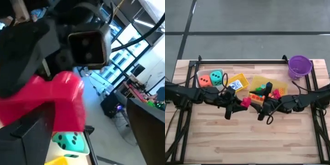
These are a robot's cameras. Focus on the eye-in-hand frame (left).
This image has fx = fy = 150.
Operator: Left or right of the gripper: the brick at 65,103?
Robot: left
